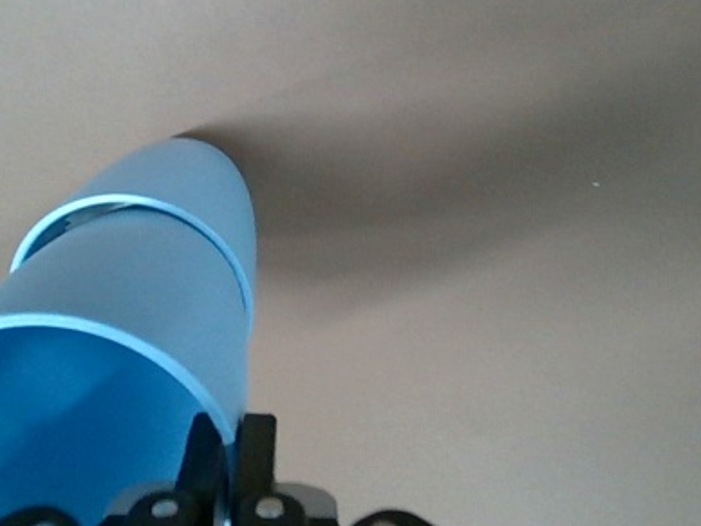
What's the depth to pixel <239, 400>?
Approx. 156 millimeters
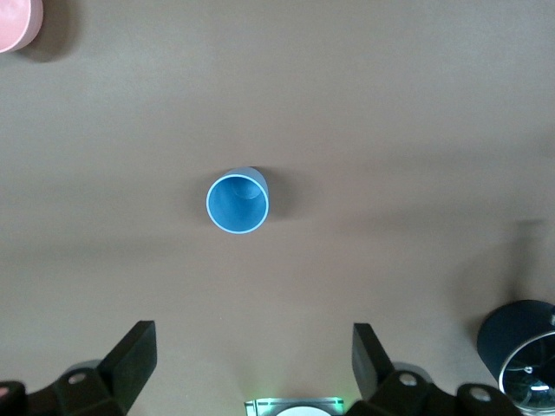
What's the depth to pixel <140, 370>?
Approx. 133 millimeters
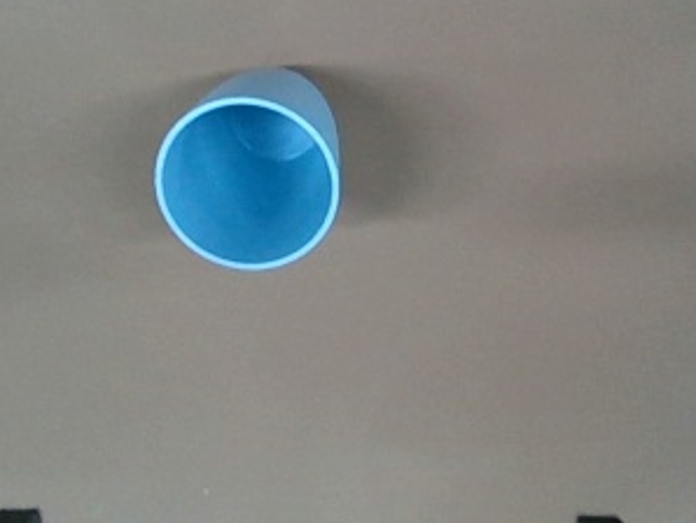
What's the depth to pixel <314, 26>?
Approx. 451 millimeters
